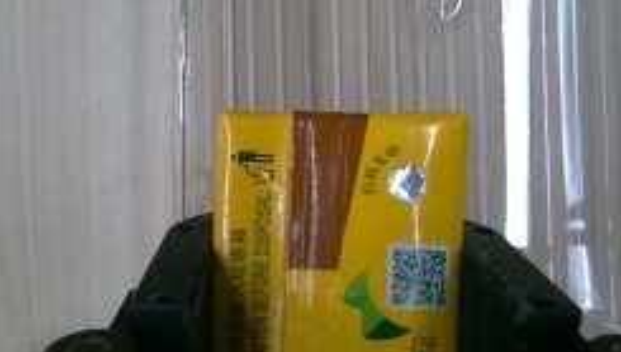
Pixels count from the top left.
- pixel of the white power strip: Not in view.
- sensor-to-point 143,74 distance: 0.203 m.
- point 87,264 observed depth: 0.196 m.
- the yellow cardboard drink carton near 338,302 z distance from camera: 0.080 m.
